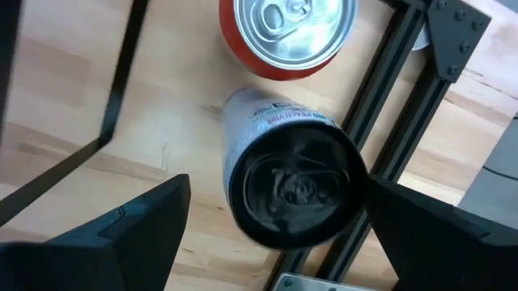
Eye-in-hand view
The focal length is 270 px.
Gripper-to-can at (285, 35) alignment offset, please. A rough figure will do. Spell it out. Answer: Right zero centimetres and up six centimetres
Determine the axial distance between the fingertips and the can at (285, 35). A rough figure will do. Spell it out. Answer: Three centimetres
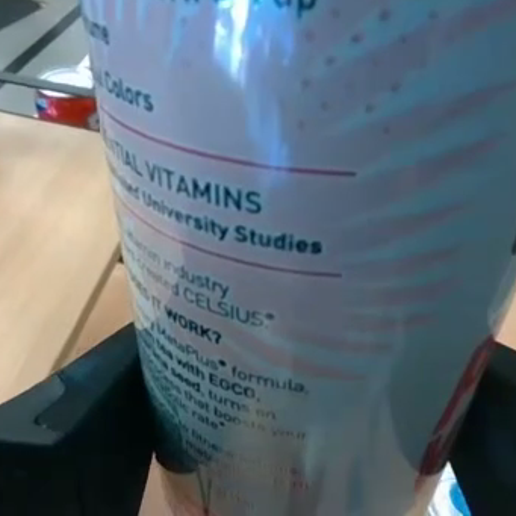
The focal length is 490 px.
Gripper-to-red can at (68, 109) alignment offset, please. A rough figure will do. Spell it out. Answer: Left eighteen centimetres and up two centimetres
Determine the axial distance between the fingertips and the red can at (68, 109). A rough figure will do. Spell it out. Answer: Thirty-seven centimetres
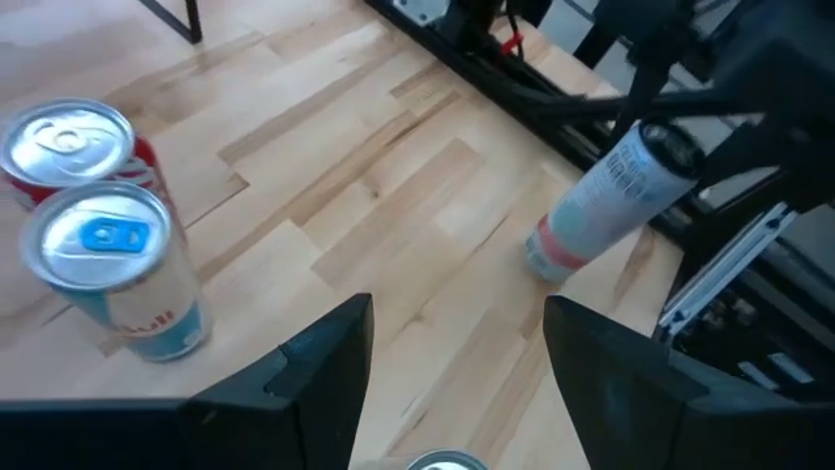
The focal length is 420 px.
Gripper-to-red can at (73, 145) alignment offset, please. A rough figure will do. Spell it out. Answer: Left eighteen centimetres and up three centimetres
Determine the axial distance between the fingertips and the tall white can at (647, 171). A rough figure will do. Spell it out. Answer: Eighteen centimetres
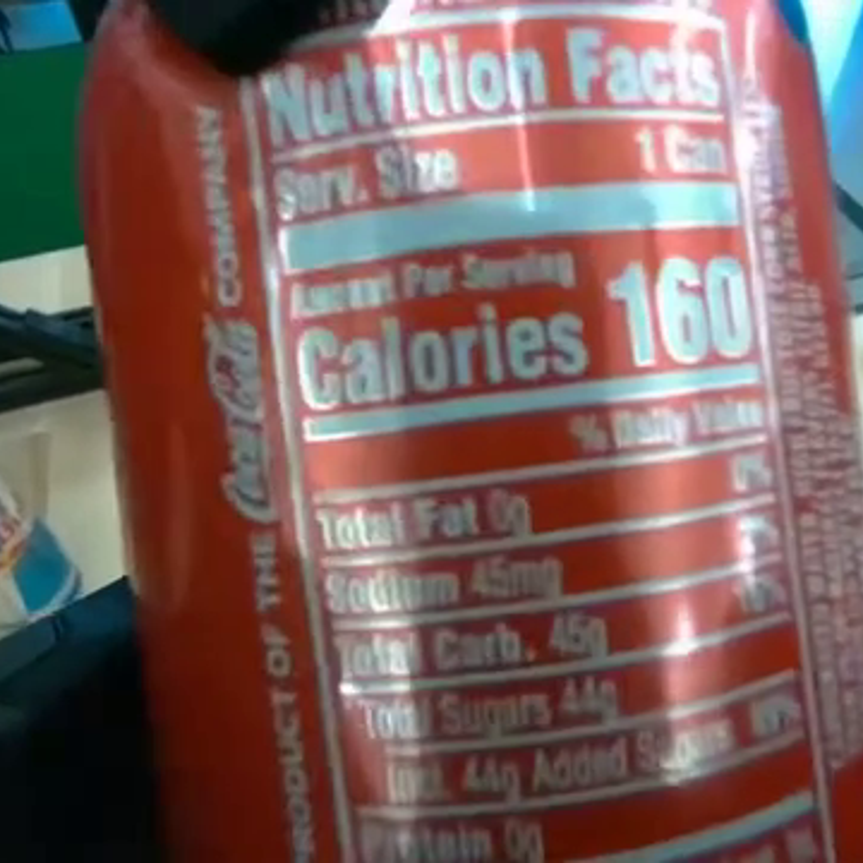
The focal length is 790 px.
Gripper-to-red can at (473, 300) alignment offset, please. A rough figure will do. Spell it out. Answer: Left one centimetre and up four centimetres
